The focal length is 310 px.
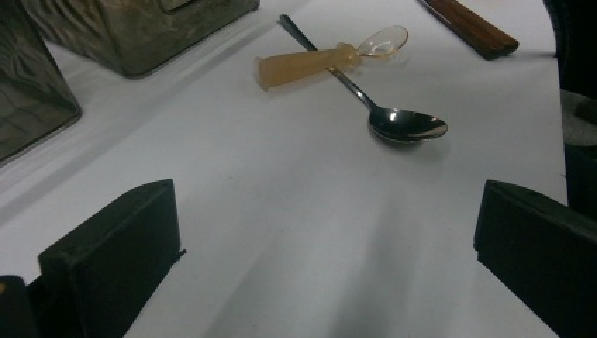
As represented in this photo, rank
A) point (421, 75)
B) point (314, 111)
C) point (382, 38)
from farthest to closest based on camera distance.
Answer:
point (382, 38) → point (421, 75) → point (314, 111)

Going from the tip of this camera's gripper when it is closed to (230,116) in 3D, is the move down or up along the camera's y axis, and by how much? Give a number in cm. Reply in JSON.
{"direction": "up", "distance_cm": 4.0}

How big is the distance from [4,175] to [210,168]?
9.7 cm

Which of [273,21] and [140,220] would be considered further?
[273,21]

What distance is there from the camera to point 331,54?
22.3 cm

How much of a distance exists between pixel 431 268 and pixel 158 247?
0.378ft

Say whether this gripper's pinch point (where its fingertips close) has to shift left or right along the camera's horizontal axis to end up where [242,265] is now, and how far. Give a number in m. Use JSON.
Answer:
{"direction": "left", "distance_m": 0.033}

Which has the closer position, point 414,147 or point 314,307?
point 314,307

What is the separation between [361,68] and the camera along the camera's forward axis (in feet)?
0.771

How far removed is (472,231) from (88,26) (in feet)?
0.804

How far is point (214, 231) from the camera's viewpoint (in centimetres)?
13.8

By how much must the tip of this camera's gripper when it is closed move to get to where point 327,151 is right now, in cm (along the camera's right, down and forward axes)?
(0.7, -1.8, 6.3)

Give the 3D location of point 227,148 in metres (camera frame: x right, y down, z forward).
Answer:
(-0.040, -0.011, 0.171)

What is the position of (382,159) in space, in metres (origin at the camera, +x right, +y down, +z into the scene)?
(0.048, -0.005, 0.176)

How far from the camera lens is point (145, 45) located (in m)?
0.193

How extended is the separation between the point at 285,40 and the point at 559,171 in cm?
21.1

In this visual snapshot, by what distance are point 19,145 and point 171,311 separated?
0.119 meters

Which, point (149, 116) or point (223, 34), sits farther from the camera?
point (223, 34)

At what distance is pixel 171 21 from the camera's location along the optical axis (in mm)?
201

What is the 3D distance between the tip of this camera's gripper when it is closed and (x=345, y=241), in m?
0.040

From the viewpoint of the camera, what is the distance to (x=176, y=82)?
20.4 cm

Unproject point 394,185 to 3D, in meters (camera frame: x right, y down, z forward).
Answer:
(0.052, 0.009, 0.165)

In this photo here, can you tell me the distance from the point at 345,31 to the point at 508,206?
23.9 centimetres

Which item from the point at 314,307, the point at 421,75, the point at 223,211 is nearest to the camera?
the point at 314,307

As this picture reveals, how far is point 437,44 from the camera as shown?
272mm

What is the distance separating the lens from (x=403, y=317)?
12.2 cm

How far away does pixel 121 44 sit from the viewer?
0.182m
